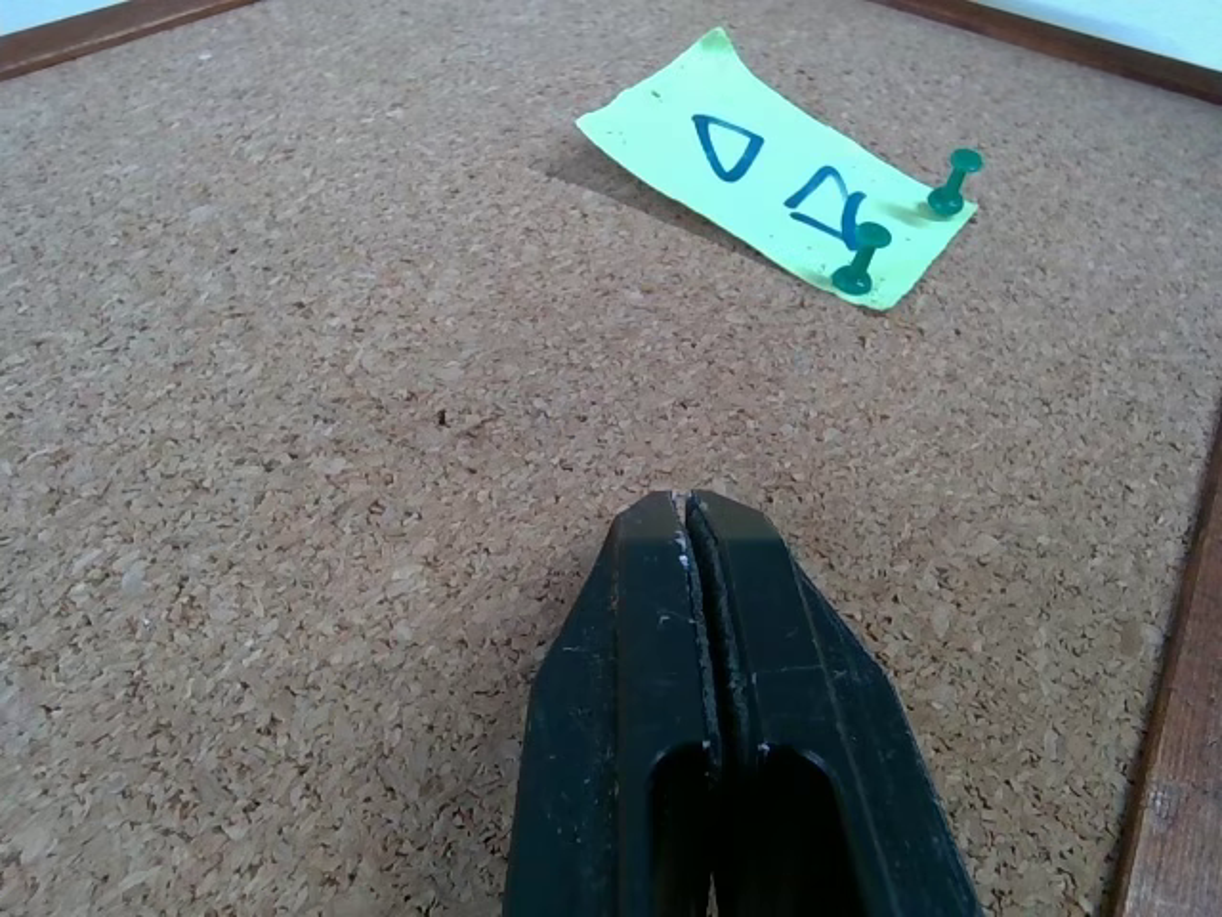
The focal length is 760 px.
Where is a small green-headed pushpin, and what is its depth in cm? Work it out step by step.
Pixel: (944, 199)
Endpoints: (938, 215), (971, 150)
Size in pixels = √((971 − 938)² + (215 − 150)²) = 73 px
Actual size ≈ 1.7 cm
Depth = focal length × actual size ÷ size in pixels = 760 × 1.7 ÷ 73 = 17.7 cm
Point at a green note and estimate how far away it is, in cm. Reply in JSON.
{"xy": [701, 132], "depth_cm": 17.8}
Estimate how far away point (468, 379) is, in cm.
12.8
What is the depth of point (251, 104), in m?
0.182
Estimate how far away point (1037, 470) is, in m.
0.125
